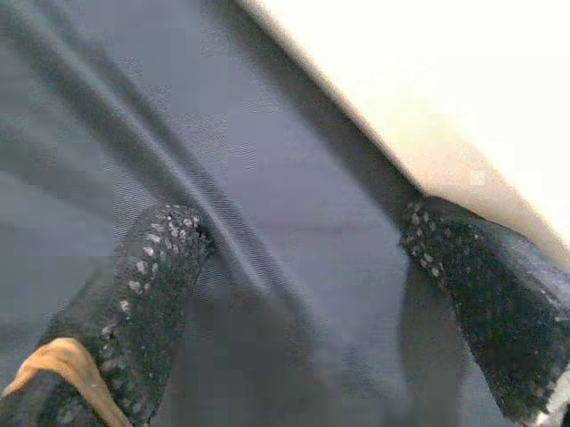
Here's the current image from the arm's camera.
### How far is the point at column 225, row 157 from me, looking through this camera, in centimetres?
10.5 cm

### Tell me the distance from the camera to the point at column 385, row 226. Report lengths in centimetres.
10.3 cm

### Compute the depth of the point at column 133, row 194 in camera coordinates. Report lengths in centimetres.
10.5 cm

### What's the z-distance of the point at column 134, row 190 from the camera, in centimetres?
10.5 cm

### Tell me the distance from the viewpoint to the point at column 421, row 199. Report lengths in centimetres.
9.0 cm

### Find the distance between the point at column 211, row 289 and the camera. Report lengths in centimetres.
10.0 cm

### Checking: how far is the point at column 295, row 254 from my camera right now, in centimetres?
10.1 cm

